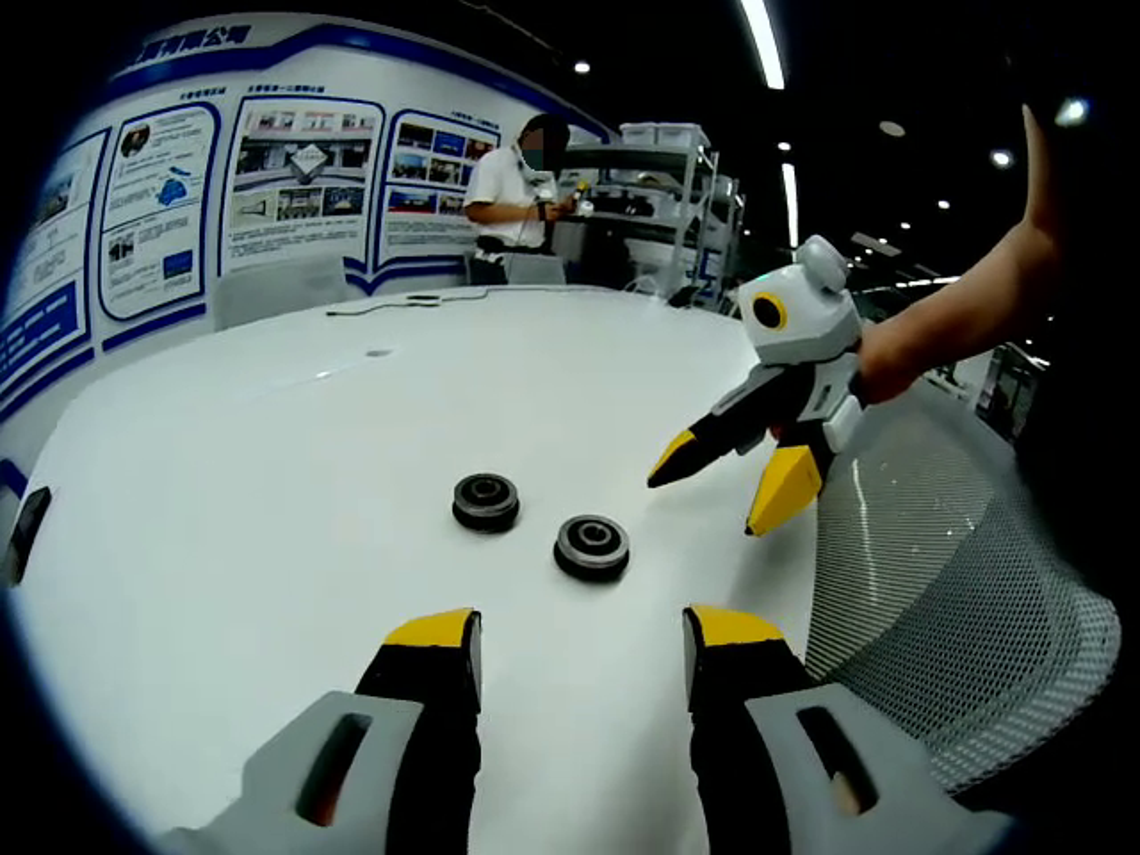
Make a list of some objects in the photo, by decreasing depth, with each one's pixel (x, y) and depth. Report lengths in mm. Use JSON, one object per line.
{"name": "white storage bin", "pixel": [633, 134], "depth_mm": 2125}
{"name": "white storage bin", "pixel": [668, 134], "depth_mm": 1962}
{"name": "metal shelf rack", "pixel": [690, 175], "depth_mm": 1890}
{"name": "grey mesh chair", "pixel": [521, 269], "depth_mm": 1632}
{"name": "black round bearing", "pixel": [483, 503], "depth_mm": 225}
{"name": "black round bearing", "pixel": [768, 314], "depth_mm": 213}
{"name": "black round bearing", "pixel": [588, 547], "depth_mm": 203}

